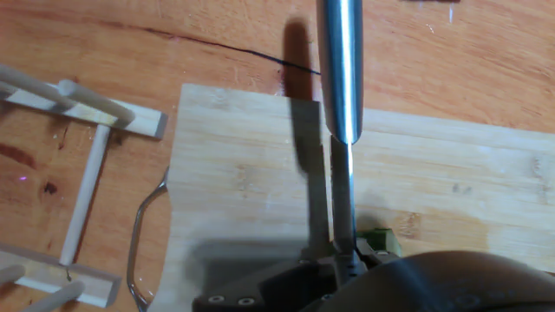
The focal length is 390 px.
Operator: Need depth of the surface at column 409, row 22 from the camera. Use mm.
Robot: 334 millimetres
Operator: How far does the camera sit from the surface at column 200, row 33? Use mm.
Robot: 326 millimetres
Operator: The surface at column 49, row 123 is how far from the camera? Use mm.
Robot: 318 millimetres
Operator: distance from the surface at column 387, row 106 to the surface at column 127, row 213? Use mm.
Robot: 230 millimetres
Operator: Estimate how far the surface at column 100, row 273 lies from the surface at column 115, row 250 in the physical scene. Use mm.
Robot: 23 millimetres
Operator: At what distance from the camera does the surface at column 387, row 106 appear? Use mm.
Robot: 329 millimetres
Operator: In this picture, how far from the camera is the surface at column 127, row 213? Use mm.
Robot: 317 millimetres
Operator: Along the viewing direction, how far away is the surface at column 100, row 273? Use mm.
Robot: 296 millimetres
